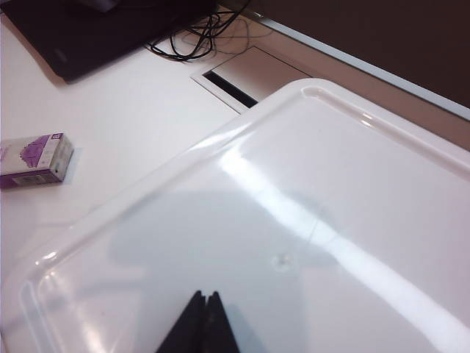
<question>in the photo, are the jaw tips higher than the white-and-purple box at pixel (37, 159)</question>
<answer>no</answer>
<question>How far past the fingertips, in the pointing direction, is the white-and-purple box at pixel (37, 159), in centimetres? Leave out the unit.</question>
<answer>23.9</answer>
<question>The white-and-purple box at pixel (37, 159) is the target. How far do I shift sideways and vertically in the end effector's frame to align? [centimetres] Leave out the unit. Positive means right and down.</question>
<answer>[-20.6, 8.7]</answer>
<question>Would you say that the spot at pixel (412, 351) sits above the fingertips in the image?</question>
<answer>no</answer>
